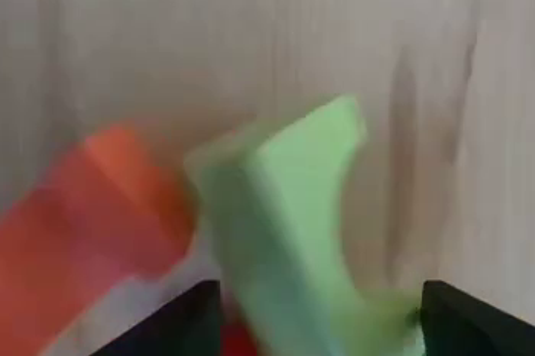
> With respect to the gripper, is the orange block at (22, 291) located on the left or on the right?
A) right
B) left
B) left
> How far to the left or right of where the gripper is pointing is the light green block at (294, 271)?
0.8 centimetres to the left
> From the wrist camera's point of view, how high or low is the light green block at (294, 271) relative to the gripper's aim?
1.6 centimetres up
